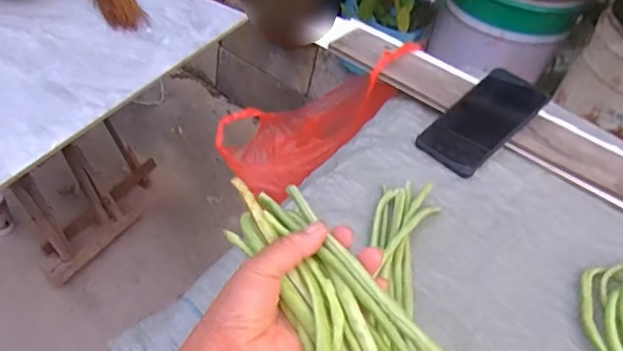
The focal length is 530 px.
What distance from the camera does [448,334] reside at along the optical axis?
20.43 inches

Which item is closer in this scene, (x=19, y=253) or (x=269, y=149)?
(x=269, y=149)

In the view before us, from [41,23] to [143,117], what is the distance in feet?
1.937

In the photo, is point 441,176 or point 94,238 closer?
point 441,176

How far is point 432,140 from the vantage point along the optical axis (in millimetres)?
697

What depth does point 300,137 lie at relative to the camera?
0.955 meters

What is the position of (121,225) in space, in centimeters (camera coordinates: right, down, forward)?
(-51.6, 13.4, 136.3)

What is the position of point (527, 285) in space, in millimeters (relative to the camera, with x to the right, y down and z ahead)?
(213, 112, 576)

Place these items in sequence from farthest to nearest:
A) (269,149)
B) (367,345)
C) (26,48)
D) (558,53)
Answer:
1. (558,53)
2. (26,48)
3. (269,149)
4. (367,345)

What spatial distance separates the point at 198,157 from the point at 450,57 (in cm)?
79.3

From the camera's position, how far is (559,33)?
1274 millimetres

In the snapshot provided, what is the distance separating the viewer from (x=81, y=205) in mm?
1485

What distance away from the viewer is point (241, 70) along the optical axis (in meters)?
1.870

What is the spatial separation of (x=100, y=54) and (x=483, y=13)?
82.9 cm

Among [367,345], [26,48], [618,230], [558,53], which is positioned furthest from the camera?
[558,53]

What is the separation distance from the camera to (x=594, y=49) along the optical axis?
3.787 ft

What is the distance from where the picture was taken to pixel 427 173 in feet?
2.181

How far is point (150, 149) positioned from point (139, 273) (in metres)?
0.456

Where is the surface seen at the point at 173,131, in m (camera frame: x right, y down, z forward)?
(-0.467, -0.149, 1.723)

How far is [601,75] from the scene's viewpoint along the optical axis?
1.149 metres

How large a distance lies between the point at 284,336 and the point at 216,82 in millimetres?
1639

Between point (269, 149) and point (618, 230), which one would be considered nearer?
point (618, 230)

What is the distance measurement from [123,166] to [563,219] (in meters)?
1.295
